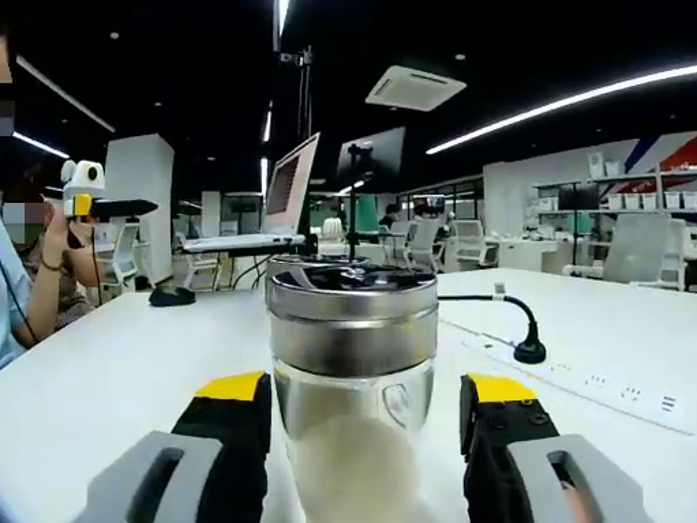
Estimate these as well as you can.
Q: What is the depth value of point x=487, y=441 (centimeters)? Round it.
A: 6 cm, roughly.
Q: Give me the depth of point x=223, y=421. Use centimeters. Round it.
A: About 7 cm.
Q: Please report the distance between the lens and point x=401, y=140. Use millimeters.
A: The depth is 1776 mm.
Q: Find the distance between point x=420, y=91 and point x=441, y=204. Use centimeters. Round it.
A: I get 242 cm.
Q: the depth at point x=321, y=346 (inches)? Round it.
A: About 3 in from the camera.
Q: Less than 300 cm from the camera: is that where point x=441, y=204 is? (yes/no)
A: No
